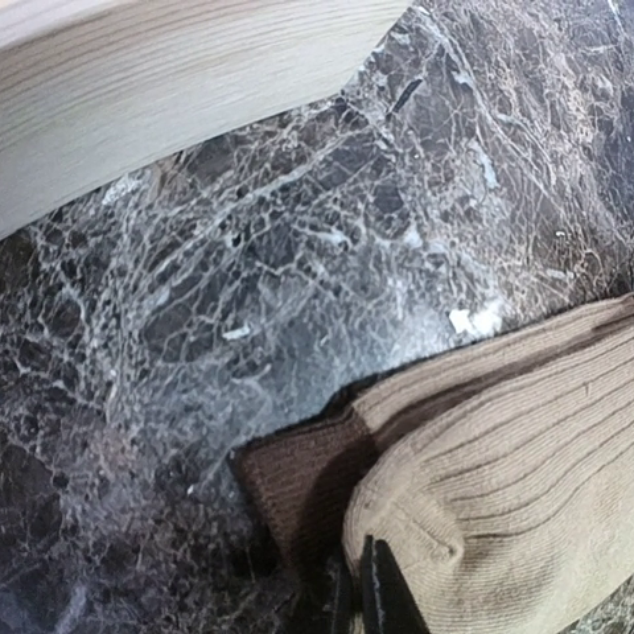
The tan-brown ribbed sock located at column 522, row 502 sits 4.5 cm from the gripper's fingertips.
